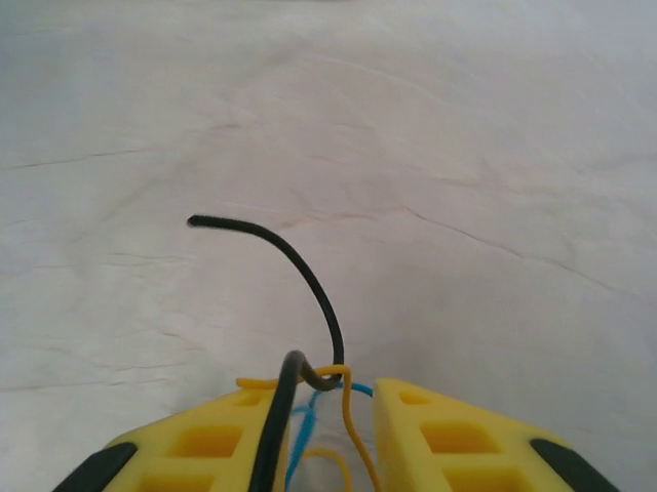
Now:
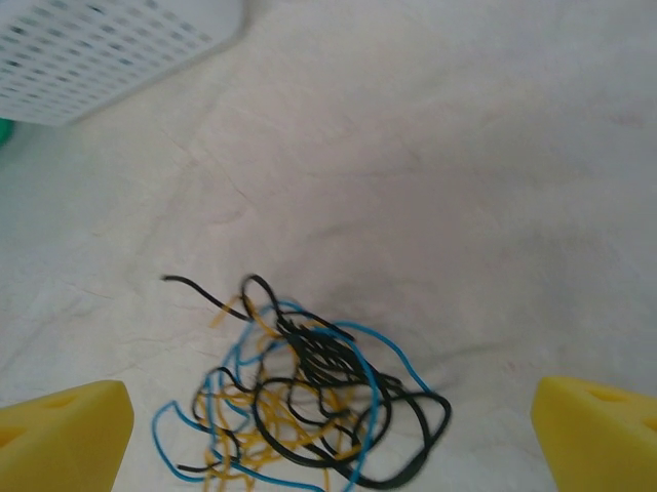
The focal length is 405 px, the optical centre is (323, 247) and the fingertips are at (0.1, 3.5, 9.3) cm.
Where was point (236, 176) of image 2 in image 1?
[297, 169]
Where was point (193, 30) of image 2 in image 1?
out of view
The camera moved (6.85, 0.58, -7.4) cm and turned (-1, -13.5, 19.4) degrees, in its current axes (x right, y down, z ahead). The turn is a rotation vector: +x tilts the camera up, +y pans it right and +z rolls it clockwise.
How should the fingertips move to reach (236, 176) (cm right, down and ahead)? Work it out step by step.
Match in image 1: (297, 169)
Lens distortion: small
With the camera's turn undone = (297, 169) rotated by (1, 13.5, -19.4) degrees = (365, 158)
Disparity in x = 365 − 236 = 129 px
Pixels from centre = 365 − 323 = 42 px
Depth = (focal length × move right − pixels from centre × move ahead) / disparity = (405 × 6.85 − 42 × (-7.4)) / 129 = (2774.25 − (-310.8)) / 129 = 3085.05 / 129 = 23.9 cm
Right of the camera = (x − centre x) × depth / focal length = (236 − 323) × 23.9 / 405 = -5.1 cm
Down from the camera = (y − centre y) × depth / focal length = (176 − 247) × 23.9 / 405 = -4.2 cm
From the fingertips = (right, down, depth) − fingertips = (-5.1, -4.2, 23.9) − (0.1, 3.5, 9.3) = (-5.2, -7.7, 14.6) cm
Between the fingers? no
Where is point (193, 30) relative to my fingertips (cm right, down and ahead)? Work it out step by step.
Match in image 1: out of view, so can't triangulate
Estimated depth ≈ 23.5 cm
Right of the camera ≈ -7.6 cm
Down from the camera ≈ -12.8 cm
From the fingertips = (right, down, depth) − fingertips = (-7.6, -12.8, 23.5) − (0.1, 3.5, 9.3) = (-7.7, -16.3, 14.2) cm
Between the fingers? no
